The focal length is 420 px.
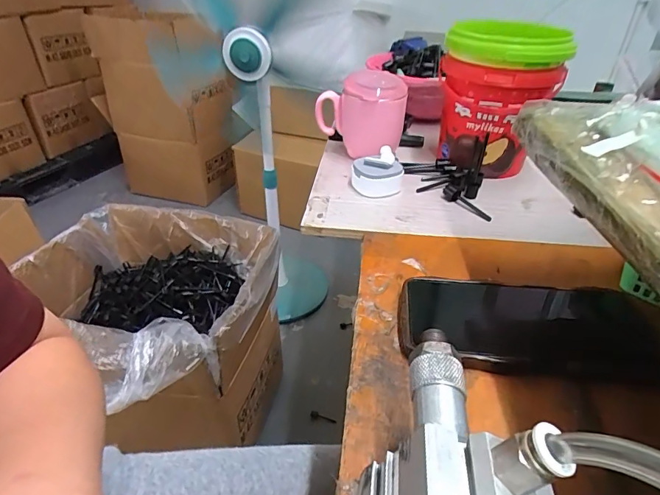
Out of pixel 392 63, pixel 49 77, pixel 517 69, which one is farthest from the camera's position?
pixel 49 77

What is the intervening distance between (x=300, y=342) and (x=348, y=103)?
87.1cm

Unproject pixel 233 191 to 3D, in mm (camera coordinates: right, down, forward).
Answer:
(-442, -254, 1906)

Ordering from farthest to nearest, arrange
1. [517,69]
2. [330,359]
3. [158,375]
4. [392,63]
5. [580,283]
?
[330,359] > [392,63] > [158,375] > [517,69] > [580,283]

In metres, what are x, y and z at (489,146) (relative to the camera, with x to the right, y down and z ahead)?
(0.185, -0.117, 0.484)

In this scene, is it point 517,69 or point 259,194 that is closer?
point 517,69

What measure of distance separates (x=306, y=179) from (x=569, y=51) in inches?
46.30

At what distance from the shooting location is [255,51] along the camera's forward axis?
2.899ft

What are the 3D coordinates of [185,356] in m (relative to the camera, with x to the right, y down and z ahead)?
(-0.208, 0.158, 0.604)

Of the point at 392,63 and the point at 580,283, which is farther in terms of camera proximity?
the point at 392,63

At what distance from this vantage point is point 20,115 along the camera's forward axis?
190.7cm

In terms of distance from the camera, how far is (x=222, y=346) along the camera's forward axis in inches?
26.00

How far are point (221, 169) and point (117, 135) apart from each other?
47.4cm

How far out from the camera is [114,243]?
100.4 centimetres

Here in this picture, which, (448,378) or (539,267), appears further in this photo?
(539,267)

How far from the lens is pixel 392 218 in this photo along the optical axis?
429mm

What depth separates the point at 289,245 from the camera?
5.473 feet

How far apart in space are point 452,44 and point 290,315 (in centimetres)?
98.0

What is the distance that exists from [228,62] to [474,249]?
30.15 inches

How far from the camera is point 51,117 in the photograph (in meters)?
1.986

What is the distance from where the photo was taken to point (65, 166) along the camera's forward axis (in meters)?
2.077

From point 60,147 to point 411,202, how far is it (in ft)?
7.125

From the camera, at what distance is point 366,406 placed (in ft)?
0.820
